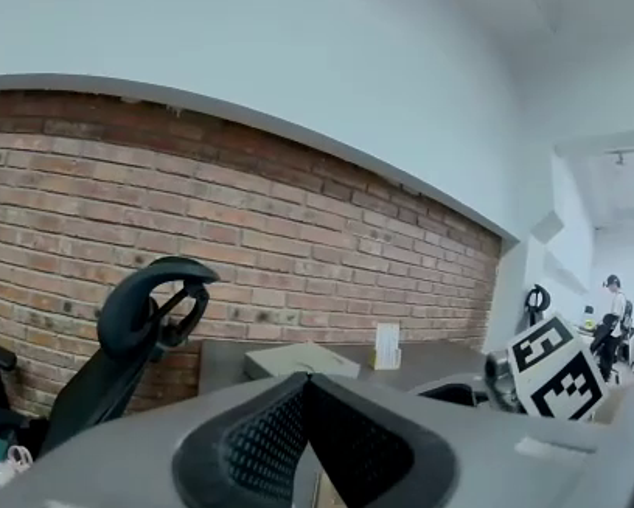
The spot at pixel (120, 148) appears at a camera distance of 525 mm.
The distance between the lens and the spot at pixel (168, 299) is 604 mm.
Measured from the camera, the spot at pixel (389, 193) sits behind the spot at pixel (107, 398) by 774 mm.
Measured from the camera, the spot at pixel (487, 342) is 1325 mm away.
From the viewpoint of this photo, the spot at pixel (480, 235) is 1251 mm away.
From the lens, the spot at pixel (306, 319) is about 794 mm away.
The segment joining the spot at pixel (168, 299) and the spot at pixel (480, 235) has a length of 1570 mm.
